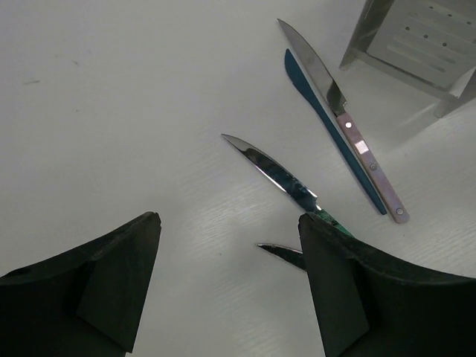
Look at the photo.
| the slim blue handle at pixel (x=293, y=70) L/R of the gripper | right |
| remaining gripper advance to the slim blue handle | 19.0 cm |
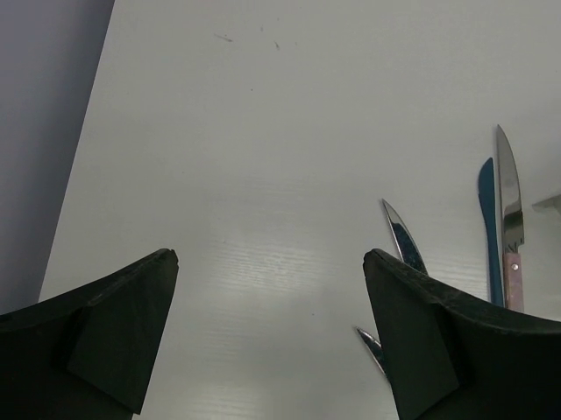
| the pink-handled knife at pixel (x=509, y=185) L/R of the gripper | right |
| remaining gripper advance to the pink-handled knife | 13.0 cm |
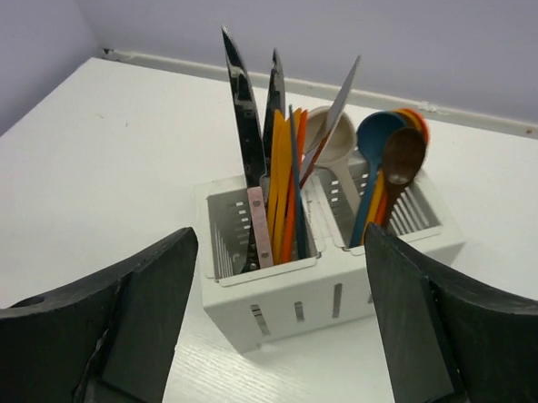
| the orange utensil at pixel (x=302, y=122) L/R of the gripper | right |
| remaining gripper advance to the blue spoon at pixel (x=376, y=128) | 13.6 cm |
